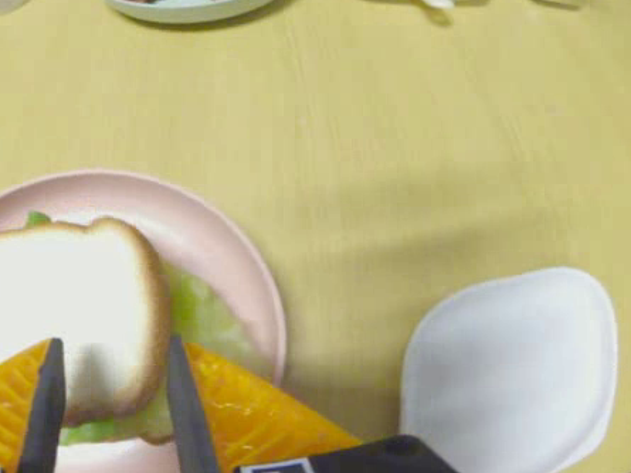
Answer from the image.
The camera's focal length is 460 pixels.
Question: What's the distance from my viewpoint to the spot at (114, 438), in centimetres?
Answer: 15.3 cm

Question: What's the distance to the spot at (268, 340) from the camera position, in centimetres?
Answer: 20.9 cm

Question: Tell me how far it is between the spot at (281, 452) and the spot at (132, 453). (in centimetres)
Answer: 13.2 cm

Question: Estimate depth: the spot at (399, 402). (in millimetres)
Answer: 225 mm

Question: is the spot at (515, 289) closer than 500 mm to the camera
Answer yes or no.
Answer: yes

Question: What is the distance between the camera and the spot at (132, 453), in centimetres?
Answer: 18.7 cm

